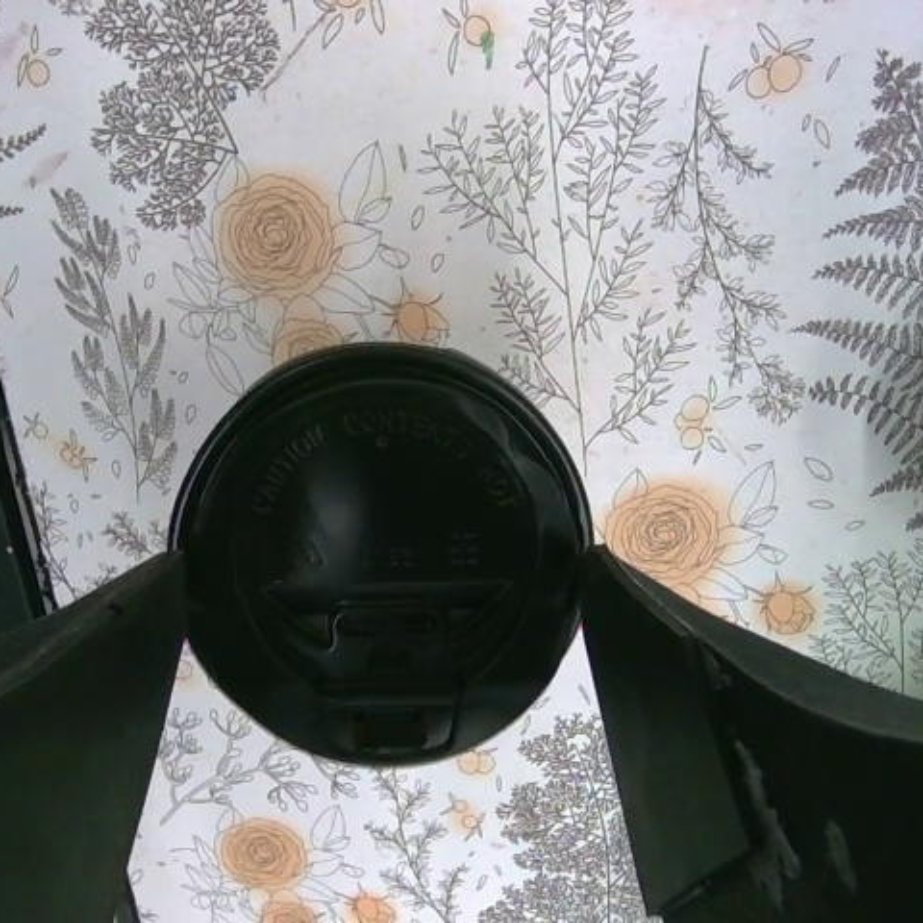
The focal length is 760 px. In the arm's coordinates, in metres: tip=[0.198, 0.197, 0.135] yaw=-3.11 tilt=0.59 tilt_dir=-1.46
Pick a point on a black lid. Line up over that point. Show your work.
Black lid: pixel (381, 548)
Where the gripper would land: (385, 560)
Offset right in the picture ≈ 0.000 m
Offset up in the picture ≈ 0.002 m
Picture right, in the arm's axes = (cos(yaw), sin(yaw)) = (cos(-3.11), sin(-3.11)) = (-1.000, -0.032)
Picture up, in the arm's axes = (-sin(yaw), cos(yaw)) = (0.032, -1.000)
Move = offset right × picture right + offset up × picture up = 0.000 × (-1.000, -0.032) + 0.002 × (0.032, -1.000) = (0.000, -0.002) m
New position = tip + move = (0.198, 0.197) + (0.000, -0.002) = (0.198, 0.195) m
Distance to move = √(0.000² + (-0.002)²) = 0.002 m
Lined up to begin with (within 0.02 m)? 0.002 < 0.02, so yes
